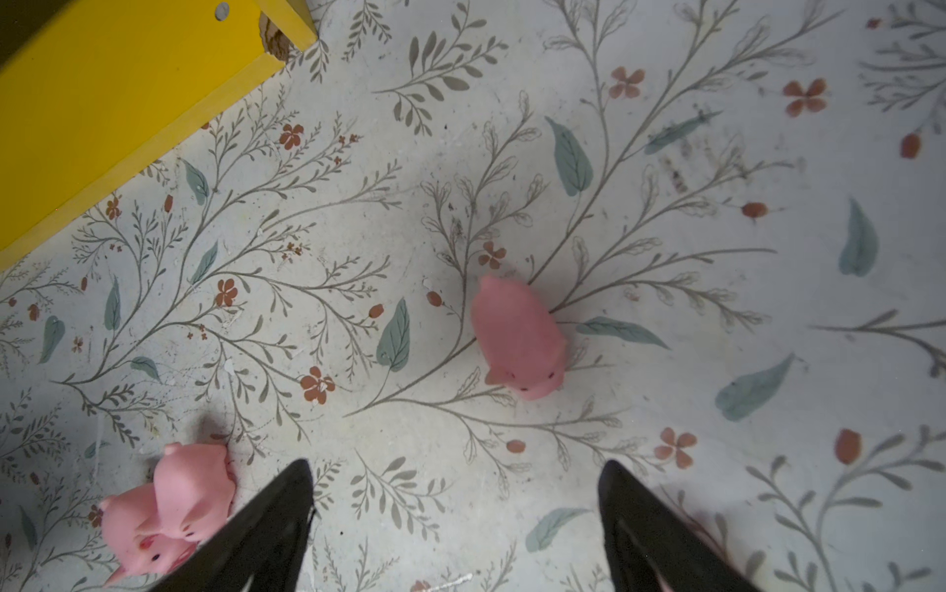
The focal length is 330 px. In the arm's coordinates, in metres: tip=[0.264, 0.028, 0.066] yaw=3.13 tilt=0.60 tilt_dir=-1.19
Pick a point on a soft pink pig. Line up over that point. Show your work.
Soft pink pig: pixel (195, 488)
Where the gripper would land: (485, 417)
Gap right in the picture ≈ -0.142 m
Gap up in the picture ≈ -0.036 m
Picture right, in the arm's axes = (cos(yaw), sin(yaw)) = (cos(3.13), sin(3.13)) = (-1.000, 0.012)
Picture up, in the arm's axes = (-sin(yaw), cos(yaw)) = (-0.012, -1.000)
Move = gap right * picture right + gap up * picture up = -0.142 * (-1.000, 0.012) + (-0.036) * (-0.012, -1.000) = (0.142, 0.034) m
New position = tip + move = (0.264, 0.028) + (0.142, 0.034) = (0.406, 0.062) m
Distance to move = sqrt(0.142^2 + 0.034^2) = 0.146 m
Lined up to begin with (within 0.02 m)? 0.146 >= 0.02, so no
